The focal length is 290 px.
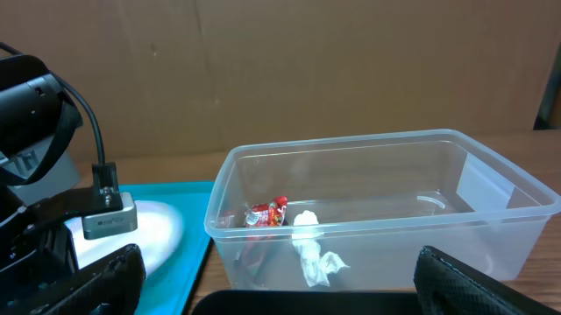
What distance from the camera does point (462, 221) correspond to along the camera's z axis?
237 millimetres

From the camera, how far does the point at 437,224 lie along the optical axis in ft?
0.79

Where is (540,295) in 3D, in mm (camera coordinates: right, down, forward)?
(251, 133, 270)

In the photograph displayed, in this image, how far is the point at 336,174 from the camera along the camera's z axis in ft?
1.39

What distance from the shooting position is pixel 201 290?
1.016ft

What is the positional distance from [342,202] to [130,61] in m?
0.49

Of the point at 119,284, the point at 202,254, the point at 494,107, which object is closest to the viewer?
the point at 119,284

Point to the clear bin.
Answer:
(351, 175)

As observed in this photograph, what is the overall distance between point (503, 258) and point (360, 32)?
1.407ft

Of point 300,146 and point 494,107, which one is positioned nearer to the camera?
point 300,146

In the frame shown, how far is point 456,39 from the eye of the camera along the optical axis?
537 mm

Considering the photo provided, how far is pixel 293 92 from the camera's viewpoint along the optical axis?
0.59 metres

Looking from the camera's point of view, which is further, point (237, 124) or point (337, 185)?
point (237, 124)

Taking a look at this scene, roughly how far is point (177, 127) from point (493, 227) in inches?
22.68

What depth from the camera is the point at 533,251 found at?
0.32 meters

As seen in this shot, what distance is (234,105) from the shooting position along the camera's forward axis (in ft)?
1.98

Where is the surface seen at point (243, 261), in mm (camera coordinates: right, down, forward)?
(-34, 101, 274)

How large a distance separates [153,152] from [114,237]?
29.7cm
